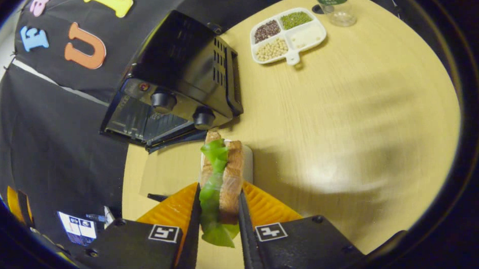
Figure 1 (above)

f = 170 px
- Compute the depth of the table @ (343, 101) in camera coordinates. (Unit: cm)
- 17.7 centimeters
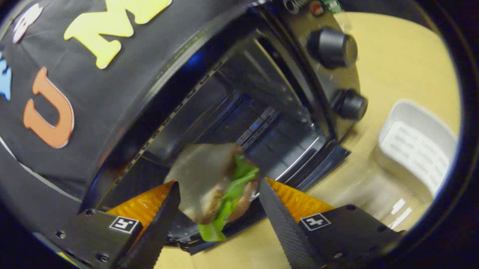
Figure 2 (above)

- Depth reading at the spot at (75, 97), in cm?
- 37.1 centimeters
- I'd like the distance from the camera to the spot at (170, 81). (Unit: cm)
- 7.6 centimeters
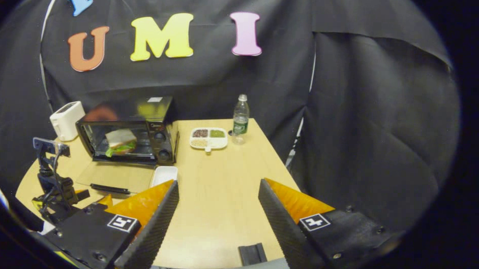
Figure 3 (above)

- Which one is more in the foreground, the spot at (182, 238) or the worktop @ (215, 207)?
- the spot at (182, 238)
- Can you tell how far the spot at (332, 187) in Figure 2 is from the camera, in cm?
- 16.6 centimeters
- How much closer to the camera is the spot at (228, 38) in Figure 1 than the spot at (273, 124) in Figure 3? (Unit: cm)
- 62.2 centimeters
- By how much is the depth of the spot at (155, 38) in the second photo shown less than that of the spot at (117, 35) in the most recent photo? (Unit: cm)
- 16.3 centimeters
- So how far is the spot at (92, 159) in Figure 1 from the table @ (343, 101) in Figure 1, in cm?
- 150.7 centimeters
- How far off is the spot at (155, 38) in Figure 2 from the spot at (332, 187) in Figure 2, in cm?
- 61.0 centimeters
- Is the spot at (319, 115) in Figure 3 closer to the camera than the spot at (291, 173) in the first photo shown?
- no
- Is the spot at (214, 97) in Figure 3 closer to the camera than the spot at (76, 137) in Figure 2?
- no
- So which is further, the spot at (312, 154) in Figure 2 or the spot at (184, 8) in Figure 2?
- the spot at (184, 8) in Figure 2
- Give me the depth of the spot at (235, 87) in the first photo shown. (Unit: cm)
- 31.3 centimeters
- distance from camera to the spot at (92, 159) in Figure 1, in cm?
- 90.1 centimeters
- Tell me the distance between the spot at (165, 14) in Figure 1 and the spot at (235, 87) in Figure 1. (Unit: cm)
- 50.6 centimeters
